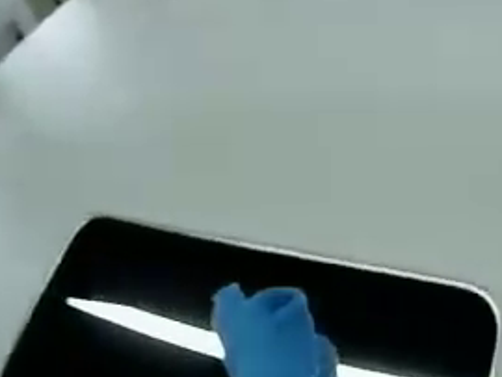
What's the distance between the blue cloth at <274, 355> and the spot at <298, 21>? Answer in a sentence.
The Euclidean distance from the blue cloth at <274, 355> to the spot at <298, 21> measures 28.8 cm.

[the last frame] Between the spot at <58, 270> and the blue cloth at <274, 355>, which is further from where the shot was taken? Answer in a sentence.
Ranking the blue cloth at <274, 355> and the spot at <58, 270> by depth, the farther comes out as the spot at <58, 270>.

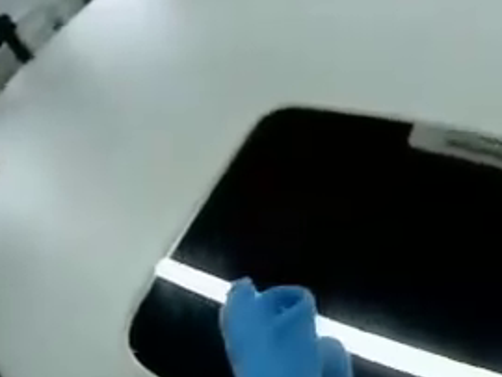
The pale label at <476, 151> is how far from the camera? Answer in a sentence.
The distance from the camera to the pale label at <476, 151> is 15.9 cm.

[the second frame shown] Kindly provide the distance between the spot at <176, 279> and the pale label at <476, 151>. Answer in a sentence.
The direct distance between the spot at <176, 279> and the pale label at <476, 151> works out to 15.5 cm.

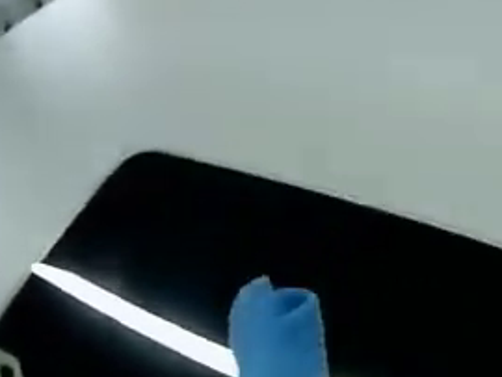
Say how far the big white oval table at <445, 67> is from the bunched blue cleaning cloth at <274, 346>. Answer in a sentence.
Taking depth into account, the big white oval table at <445, 67> and the bunched blue cleaning cloth at <274, 346> are 25.6 cm apart.

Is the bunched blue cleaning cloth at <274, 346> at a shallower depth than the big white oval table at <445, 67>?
yes

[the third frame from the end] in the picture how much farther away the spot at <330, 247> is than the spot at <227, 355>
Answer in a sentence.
The depth gap between the spot at <227, 355> and the farther spot at <330, 247> is 5.7 cm.

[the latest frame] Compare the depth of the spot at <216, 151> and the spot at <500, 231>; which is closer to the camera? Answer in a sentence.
Weighing the spot at <216, 151> against the spot at <500, 231> for camera distance, the nearer is the spot at <500, 231>.

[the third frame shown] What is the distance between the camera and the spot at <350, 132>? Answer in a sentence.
From the lens, the spot at <350, 132> is about 22.8 cm away.

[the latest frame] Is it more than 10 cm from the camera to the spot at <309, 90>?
yes

